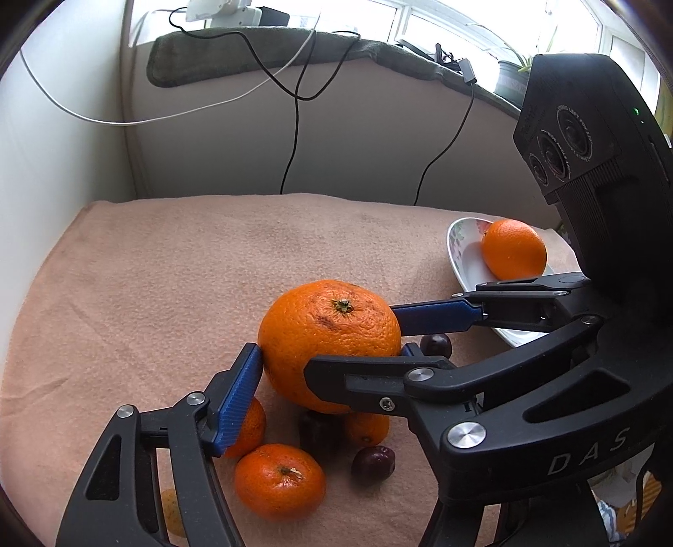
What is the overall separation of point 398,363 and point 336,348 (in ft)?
0.12

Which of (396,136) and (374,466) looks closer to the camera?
(374,466)

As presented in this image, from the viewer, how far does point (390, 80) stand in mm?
287

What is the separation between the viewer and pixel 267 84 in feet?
0.87

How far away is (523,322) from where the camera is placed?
10.0cm

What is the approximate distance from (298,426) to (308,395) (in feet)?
0.09

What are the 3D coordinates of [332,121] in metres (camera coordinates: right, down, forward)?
(0.002, -0.229, 0.324)

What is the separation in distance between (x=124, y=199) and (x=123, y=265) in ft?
0.78

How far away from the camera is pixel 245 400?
9.0 cm

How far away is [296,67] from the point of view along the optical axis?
0.26m

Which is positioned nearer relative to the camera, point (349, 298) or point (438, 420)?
point (438, 420)

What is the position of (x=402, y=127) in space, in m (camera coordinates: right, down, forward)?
(0.111, -0.241, 0.347)

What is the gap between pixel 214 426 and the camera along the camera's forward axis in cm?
6.6

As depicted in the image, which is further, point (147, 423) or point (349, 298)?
point (349, 298)

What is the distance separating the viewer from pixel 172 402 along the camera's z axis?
114 millimetres

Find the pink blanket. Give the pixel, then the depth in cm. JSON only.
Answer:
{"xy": [168, 274], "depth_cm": 16.9}

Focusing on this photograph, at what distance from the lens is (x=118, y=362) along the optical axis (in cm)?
11.7

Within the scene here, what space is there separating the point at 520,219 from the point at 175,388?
0.80 metres
